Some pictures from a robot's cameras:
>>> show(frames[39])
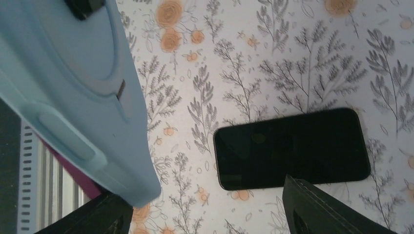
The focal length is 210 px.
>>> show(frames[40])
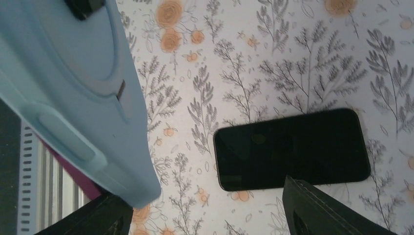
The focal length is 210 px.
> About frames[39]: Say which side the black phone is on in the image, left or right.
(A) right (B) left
A
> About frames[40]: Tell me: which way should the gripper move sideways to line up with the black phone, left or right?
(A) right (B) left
A
